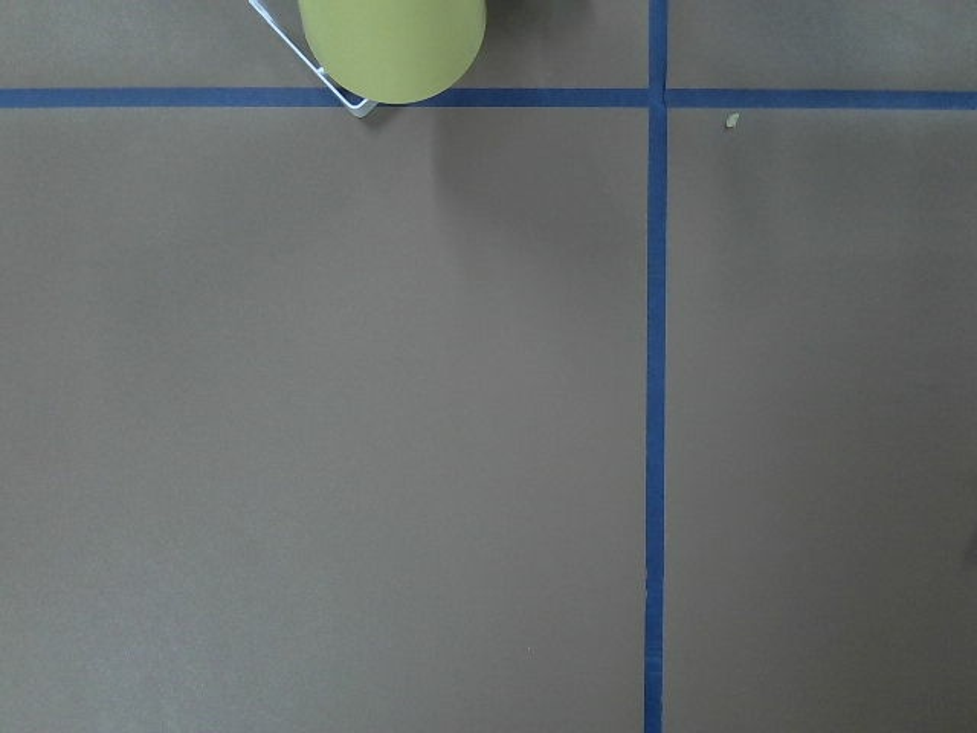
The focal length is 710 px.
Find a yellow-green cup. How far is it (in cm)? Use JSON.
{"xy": [394, 52], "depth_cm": 25.9}
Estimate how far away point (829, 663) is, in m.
0.389
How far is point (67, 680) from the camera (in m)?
0.385
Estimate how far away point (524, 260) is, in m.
0.378
